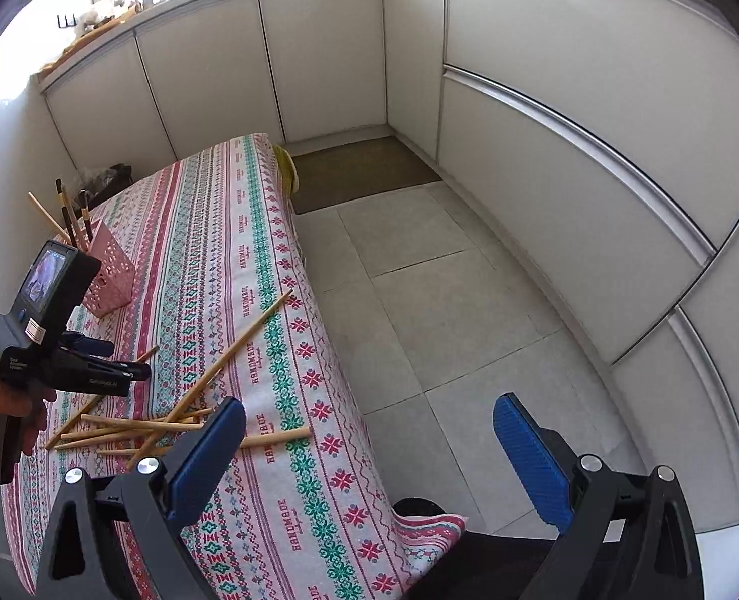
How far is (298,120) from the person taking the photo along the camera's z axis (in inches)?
37.77

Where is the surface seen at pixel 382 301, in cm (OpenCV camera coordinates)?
(2.7, 0.2, 67.5)

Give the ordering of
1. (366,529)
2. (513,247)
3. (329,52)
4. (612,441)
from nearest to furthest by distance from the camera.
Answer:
(366,529)
(612,441)
(513,247)
(329,52)

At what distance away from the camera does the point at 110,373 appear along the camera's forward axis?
0.184 metres

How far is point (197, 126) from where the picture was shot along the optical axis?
2.673 ft

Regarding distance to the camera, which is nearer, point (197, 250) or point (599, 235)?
point (197, 250)

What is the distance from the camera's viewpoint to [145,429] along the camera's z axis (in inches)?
8.16

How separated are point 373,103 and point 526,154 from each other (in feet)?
2.381

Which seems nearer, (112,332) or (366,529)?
(366,529)

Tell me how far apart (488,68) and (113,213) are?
2.702 feet

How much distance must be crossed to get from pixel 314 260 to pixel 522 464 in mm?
720

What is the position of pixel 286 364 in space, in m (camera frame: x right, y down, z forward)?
(-0.070, 0.054, 0.250)

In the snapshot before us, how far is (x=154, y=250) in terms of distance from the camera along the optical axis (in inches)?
14.39

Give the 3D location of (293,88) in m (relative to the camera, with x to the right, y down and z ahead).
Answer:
(-0.256, -0.725, 0.853)

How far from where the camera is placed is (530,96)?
42.4 cm

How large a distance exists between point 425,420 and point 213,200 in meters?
0.513

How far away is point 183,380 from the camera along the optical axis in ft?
0.804

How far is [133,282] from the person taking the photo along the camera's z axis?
13.07 inches

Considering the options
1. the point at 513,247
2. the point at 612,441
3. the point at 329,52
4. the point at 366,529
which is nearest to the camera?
the point at 366,529

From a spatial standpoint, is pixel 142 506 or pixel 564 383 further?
pixel 564 383

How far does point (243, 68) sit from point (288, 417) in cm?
103.9

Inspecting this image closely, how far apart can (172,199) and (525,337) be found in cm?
74.0

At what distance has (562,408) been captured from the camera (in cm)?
50.0
